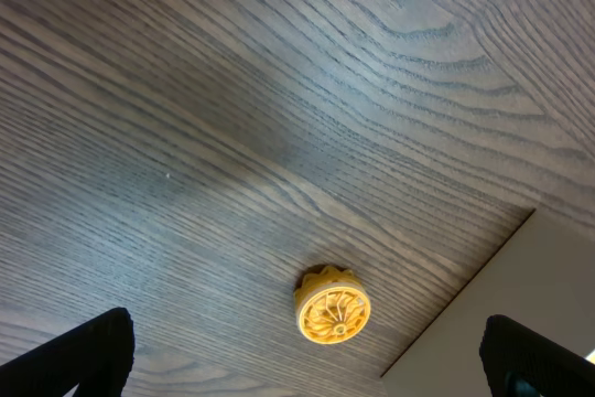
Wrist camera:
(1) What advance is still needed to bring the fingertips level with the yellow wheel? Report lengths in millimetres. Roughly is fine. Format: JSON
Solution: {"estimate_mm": 111}
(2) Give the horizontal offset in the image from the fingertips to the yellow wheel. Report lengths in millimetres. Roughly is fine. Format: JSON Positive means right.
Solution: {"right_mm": 17}
